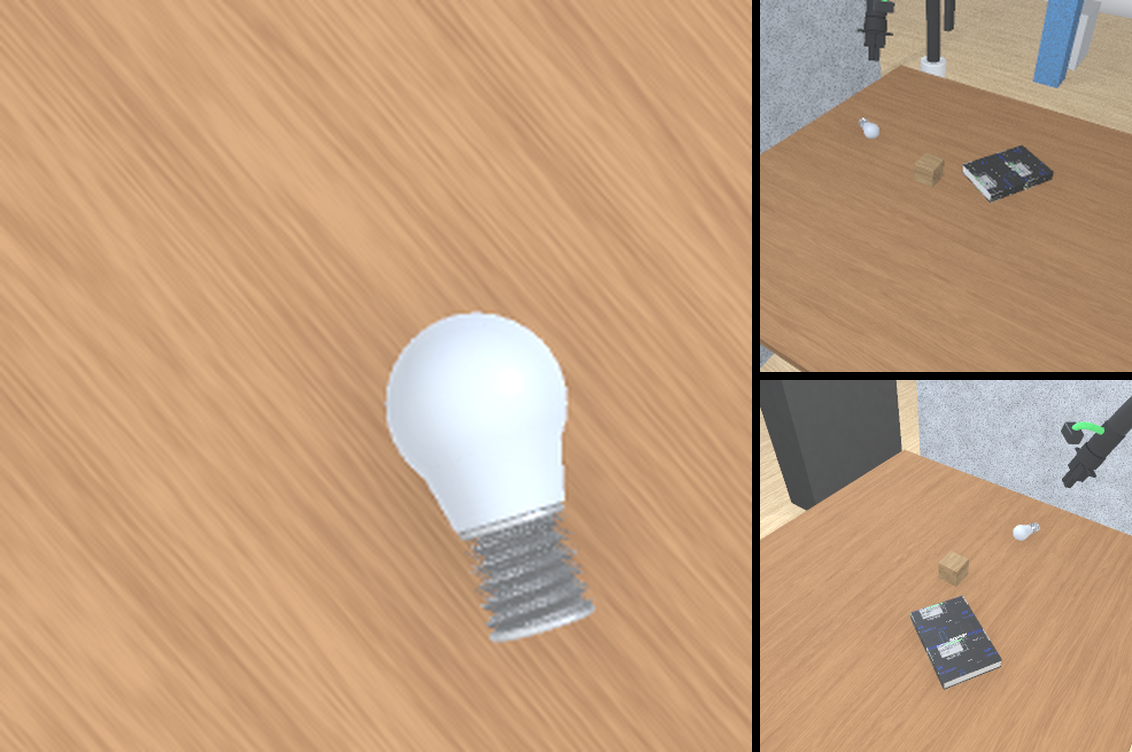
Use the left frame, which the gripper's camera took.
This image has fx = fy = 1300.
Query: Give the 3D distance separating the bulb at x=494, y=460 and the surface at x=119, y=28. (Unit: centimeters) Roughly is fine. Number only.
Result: 14
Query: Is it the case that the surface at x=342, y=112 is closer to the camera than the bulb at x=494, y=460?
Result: No.
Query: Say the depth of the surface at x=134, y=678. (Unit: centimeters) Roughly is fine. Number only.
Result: 30
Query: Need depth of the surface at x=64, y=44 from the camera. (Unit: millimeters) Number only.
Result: 324
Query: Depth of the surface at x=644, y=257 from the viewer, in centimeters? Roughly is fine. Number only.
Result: 33
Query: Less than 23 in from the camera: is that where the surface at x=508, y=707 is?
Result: Yes.
